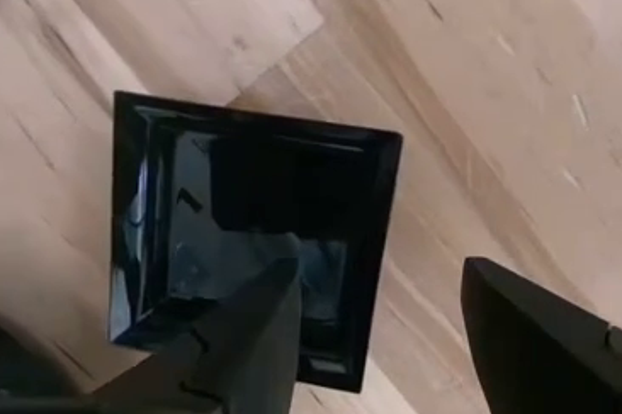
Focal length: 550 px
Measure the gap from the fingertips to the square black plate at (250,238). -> 3.8 centimetres
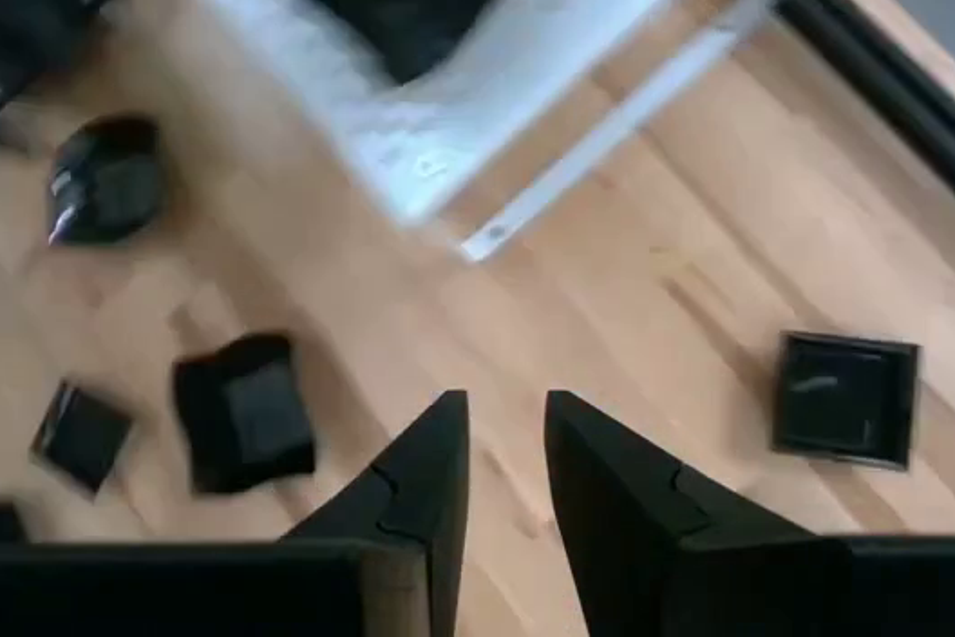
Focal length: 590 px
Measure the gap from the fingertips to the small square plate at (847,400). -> 26.0 centimetres
